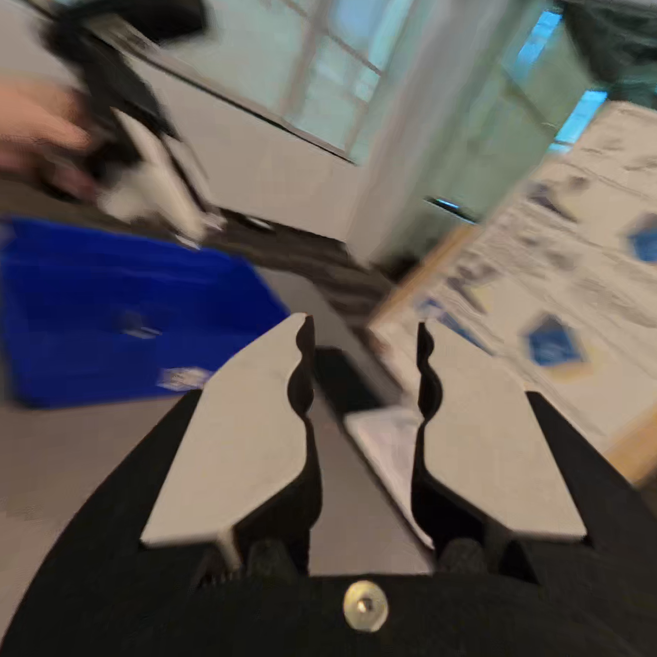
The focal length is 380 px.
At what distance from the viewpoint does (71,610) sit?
0.06 meters

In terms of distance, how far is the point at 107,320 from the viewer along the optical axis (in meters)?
0.55

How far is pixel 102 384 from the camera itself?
42.1 centimetres

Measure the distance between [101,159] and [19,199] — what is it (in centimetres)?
228.0

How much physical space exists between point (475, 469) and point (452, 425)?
0.01 meters

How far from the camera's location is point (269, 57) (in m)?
2.72

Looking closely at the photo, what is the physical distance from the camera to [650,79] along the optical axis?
3.35 meters

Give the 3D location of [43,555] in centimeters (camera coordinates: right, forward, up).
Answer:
(-21.3, 31.4, -17.5)

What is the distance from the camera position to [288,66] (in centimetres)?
279.9

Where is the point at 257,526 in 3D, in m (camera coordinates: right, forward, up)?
(-0.011, 0.066, -0.034)

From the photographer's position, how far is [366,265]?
380.7 cm

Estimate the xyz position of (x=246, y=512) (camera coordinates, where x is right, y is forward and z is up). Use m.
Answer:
(-0.013, 0.067, -0.032)

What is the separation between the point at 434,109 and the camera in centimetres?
308.0

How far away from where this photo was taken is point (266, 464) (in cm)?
7.6
